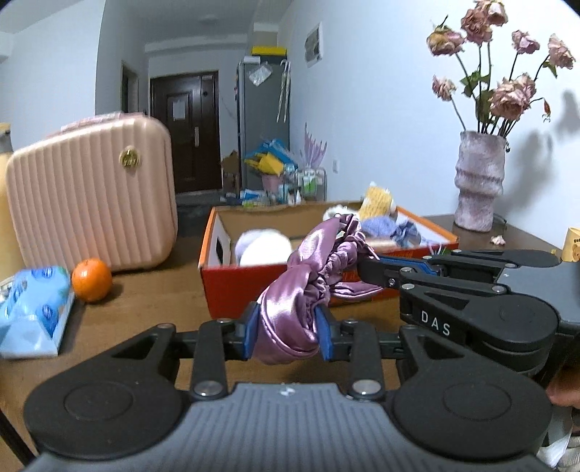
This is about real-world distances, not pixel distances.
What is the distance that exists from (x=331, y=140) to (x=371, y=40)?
828mm

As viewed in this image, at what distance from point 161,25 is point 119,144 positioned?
391.3 cm

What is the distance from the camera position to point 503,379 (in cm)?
5.0

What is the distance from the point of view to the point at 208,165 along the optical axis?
436.0 centimetres

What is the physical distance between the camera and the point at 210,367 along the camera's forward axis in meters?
0.070

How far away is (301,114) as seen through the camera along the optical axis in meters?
2.383

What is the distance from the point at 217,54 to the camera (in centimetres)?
360.2

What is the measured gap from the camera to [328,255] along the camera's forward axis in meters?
0.177

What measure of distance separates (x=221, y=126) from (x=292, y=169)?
2.579 m

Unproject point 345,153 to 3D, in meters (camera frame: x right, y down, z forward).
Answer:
(0.372, -0.581, 1.682)

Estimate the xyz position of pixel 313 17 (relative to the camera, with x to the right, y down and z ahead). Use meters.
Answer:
(0.212, -1.900, 1.703)

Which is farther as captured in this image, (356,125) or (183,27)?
(183,27)

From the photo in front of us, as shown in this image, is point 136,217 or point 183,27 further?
point 183,27

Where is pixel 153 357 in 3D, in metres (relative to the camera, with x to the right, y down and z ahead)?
(-0.043, 0.036, 0.072)

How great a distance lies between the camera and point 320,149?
207.9cm

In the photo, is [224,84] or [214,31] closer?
[214,31]

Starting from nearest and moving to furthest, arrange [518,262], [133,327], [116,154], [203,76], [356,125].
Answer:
1. [518,262]
2. [133,327]
3. [116,154]
4. [356,125]
5. [203,76]

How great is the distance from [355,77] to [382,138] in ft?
1.556

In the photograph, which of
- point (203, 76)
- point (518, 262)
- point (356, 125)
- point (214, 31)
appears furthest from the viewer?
point (203, 76)

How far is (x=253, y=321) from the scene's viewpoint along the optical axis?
120mm

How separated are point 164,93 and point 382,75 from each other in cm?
393.2

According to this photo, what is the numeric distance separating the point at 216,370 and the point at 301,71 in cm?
268.8

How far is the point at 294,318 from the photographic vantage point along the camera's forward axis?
0.423ft
